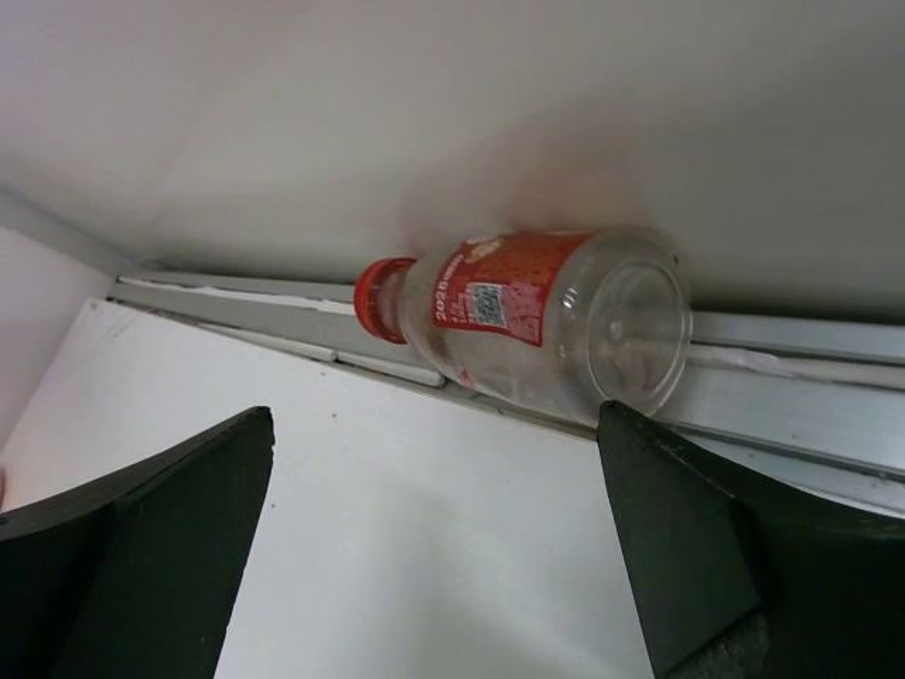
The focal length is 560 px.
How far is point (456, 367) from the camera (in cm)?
18.7
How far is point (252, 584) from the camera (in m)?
0.248
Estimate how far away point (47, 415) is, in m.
0.597
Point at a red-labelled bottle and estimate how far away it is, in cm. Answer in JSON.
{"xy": [557, 324], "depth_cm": 14.4}
